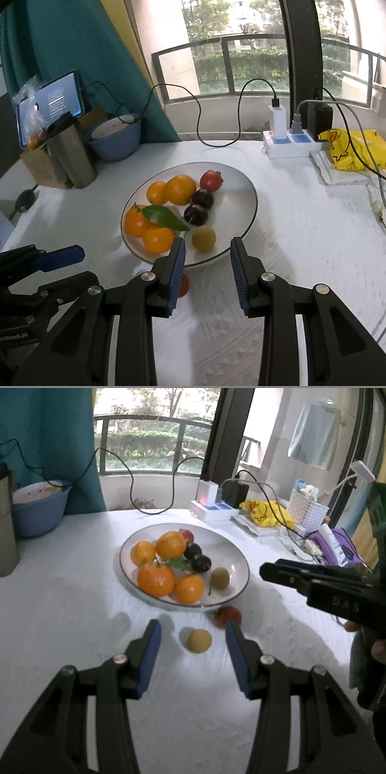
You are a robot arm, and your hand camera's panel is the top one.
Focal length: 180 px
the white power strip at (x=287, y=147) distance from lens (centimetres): 28.6
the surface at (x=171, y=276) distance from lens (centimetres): 8.1
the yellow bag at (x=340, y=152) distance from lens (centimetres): 20.3
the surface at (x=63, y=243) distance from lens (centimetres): 25.8
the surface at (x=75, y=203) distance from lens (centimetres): 33.9
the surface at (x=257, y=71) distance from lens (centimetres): 141.4
